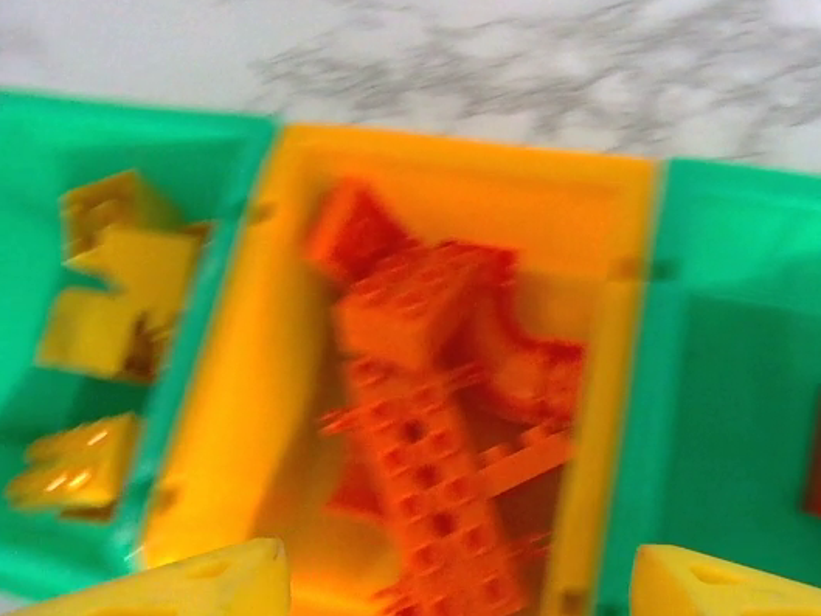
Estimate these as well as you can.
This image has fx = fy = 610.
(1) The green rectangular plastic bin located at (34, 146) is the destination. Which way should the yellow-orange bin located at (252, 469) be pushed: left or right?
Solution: Left
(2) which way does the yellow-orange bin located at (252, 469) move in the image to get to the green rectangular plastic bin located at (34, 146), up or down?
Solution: Up
